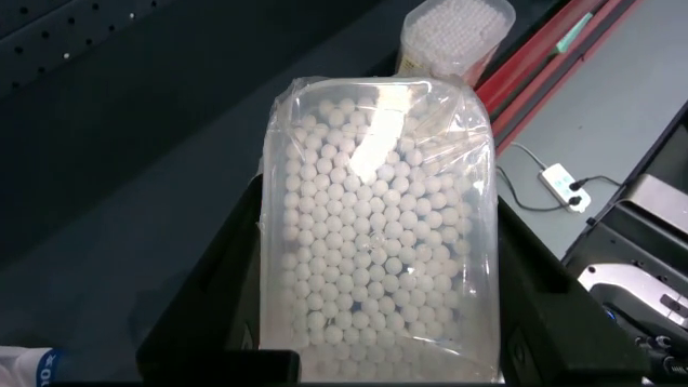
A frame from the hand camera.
- depth from camera for pixel 45,265
- Roughly 271 millimetres.
- In terms of distance from the camera, by what margin does pixel 73,185 exceed pixel 113,319?
- Roughly 42 millimetres.
- I'd like the distance from the camera to pixel 669,65.
- Roughly 1530 millimetres.
- pixel 248,102 further than 600 millimetres from cam
- Nope.
